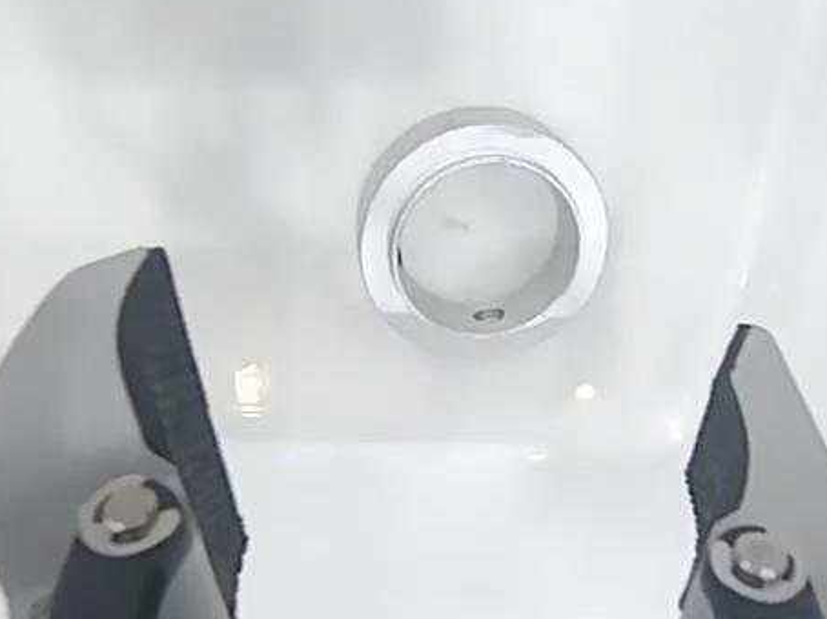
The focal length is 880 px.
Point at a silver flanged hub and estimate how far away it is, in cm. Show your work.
Pixel: (479, 210)
Edges: (359, 227), (607, 227)
Span in pixels = 607 - 359 = 248 px
Real span ≈ 5.0 cm
Depth = focal length * real span / span in pixels = 880 * 5.0 / 248 = 17.7 cm
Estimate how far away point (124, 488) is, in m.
0.092
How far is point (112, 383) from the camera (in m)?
0.104
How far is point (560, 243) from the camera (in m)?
0.184
